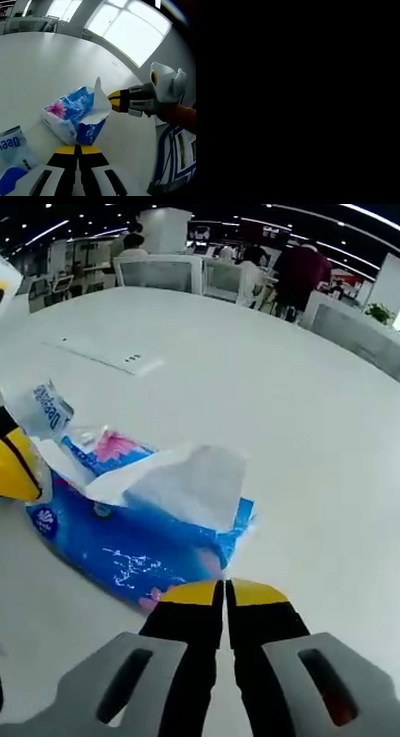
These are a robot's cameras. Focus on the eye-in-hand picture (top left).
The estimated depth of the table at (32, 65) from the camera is 7 inches.
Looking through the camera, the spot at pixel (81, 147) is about 4 inches away.
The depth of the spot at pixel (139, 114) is 7 inches.
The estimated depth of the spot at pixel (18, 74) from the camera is 6 inches.
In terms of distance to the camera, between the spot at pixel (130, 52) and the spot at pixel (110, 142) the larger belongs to the spot at pixel (130, 52).
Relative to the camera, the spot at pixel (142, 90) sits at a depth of 8 inches.
